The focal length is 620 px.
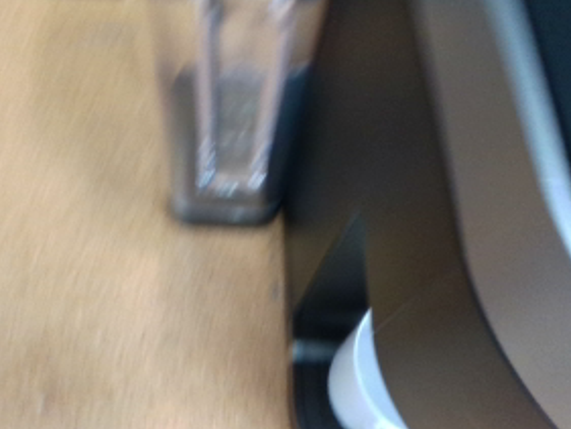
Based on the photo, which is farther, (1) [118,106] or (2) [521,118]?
(1) [118,106]

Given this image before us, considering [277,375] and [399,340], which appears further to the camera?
[277,375]

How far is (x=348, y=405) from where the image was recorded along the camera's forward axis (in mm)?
325

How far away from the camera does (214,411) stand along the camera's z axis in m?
0.369

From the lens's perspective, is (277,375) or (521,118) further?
(277,375)

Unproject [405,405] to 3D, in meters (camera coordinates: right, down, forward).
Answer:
(0.035, 0.056, 0.184)

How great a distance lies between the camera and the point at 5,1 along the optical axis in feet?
1.555

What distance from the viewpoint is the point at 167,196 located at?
15.64 inches

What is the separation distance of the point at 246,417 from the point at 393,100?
9.83 inches

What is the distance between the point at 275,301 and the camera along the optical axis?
401mm

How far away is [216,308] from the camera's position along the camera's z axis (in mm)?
394

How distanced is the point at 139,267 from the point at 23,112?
0.141 metres

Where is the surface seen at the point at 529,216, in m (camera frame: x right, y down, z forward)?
(0.043, 0.000, 0.109)

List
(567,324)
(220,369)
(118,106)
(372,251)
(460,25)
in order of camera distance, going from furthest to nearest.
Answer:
(118,106) > (220,369) > (372,251) > (460,25) > (567,324)

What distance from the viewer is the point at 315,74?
28.4 centimetres

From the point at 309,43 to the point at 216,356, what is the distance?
20.4 cm

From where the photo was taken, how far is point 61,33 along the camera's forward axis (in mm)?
468

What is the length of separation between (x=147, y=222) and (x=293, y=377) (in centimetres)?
14.2

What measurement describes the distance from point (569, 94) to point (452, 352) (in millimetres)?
65

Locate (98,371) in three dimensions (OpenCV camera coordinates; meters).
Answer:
(-0.111, 0.093, 0.370)

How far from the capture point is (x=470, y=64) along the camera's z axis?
0.131 metres

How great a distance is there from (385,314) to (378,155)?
0.162 ft

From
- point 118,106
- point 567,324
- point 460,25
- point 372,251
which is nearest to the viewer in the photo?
point 567,324
